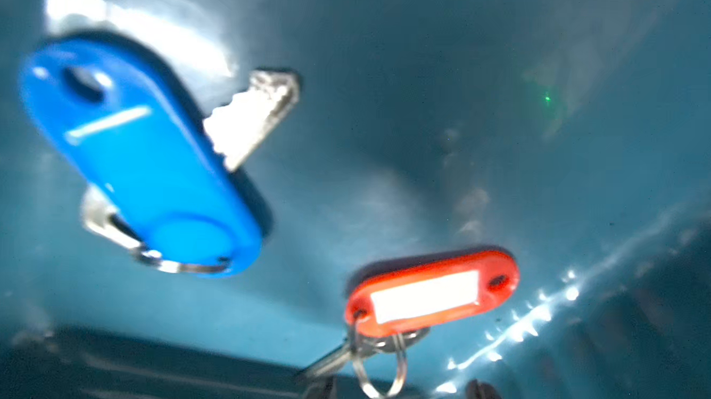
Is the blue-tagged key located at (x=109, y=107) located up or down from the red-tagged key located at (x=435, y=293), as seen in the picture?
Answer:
Up.
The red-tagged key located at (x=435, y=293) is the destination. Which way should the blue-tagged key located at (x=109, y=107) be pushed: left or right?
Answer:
Right.
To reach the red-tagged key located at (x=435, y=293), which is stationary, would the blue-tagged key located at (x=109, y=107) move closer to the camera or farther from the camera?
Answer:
Farther.
